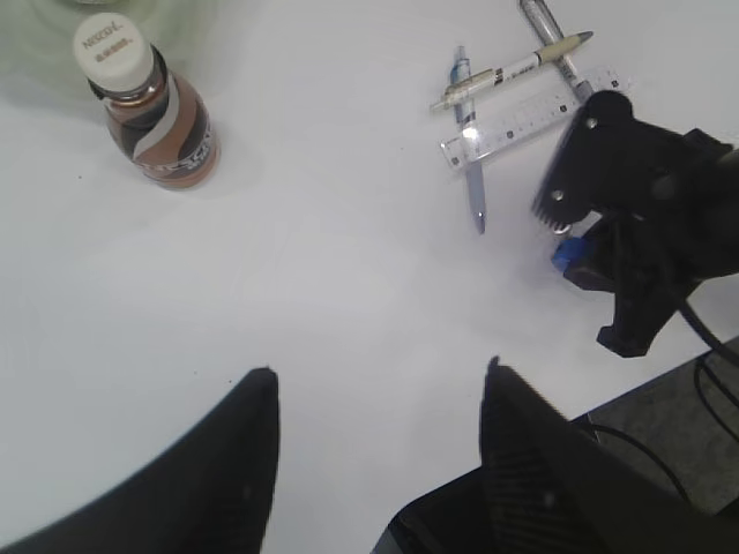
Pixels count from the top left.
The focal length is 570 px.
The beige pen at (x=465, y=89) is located 357 mm from the end effector's fingertips.
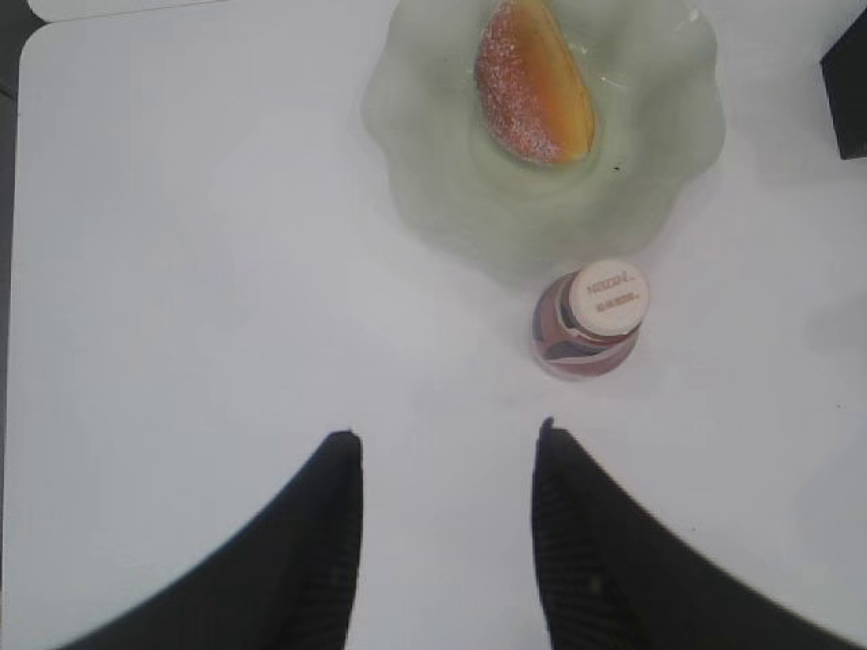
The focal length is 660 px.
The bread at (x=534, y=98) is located 326 mm from the end effector's fingertips.
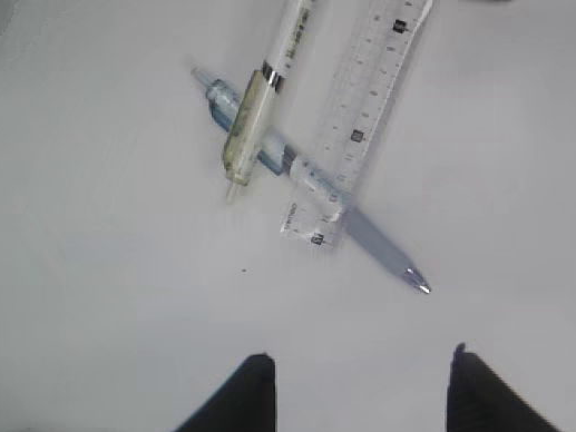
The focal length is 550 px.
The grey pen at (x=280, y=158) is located 154 mm from the end effector's fingertips.
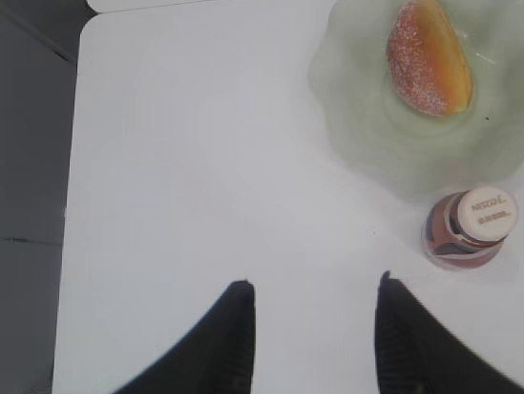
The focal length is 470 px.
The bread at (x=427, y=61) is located 332 mm from the end effector's fingertips.
